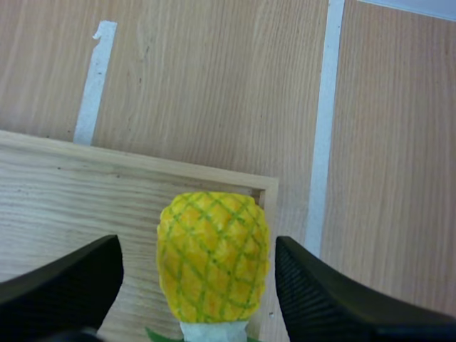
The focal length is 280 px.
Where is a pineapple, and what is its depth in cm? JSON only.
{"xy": [212, 249], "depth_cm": 12.0}
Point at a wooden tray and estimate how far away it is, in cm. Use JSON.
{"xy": [70, 194], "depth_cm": 17.0}
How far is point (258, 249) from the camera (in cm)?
13.0
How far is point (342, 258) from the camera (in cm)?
19.3
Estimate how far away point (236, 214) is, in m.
0.127
